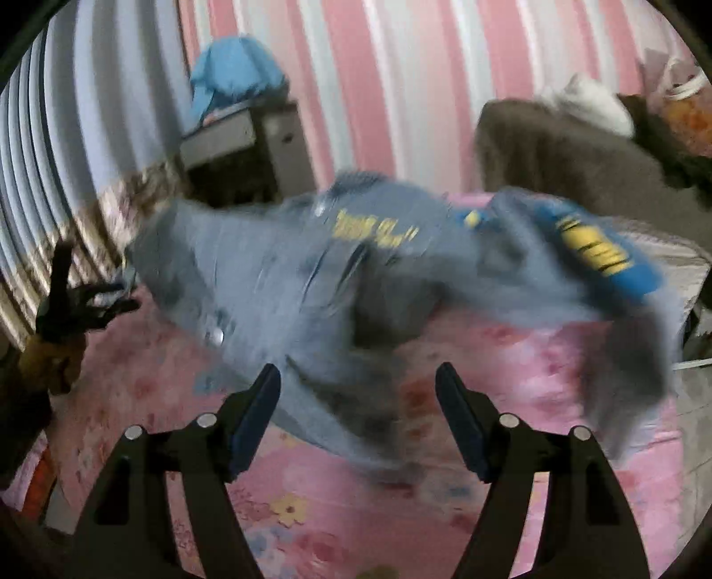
Operator: For this image, determine the depth of the blue cloth @ (x=236, y=76). Use meters.
Robot: 0.618 meters
Operator: What's the difference between how far the brown upholstered seat @ (x=556, y=152) is and how far the spot at pixel (x=482, y=310) is from the camera, in meters?
Robot: 0.146 meters
Operator: Which of these two is further from the camera: the grey cabinet @ (x=232, y=138), the spot at pixel (x=522, y=161)?
Robot: The grey cabinet @ (x=232, y=138)
Operator: Depth check: is the spot at pixel (x=344, y=434) in front of the spot at pixel (x=341, y=100) from the camera's point of view? (yes/no)
Robot: Yes
Operator: Distance of the spot at pixel (x=400, y=176) from the lens, in meters?
Robot: 0.966 meters
Operator: Estimate depth: the spot at pixel (x=173, y=144). Use meters.
Robot: 0.813 meters
Operator: Need depth of the spot at pixel (x=422, y=318) from the camera. Use meters.
Robot: 0.222 meters
Operator: In the actual world, the grey cabinet @ (x=232, y=138) is how far from the brown upholstered seat @ (x=556, y=152), in meters?
Robot: 0.865 meters
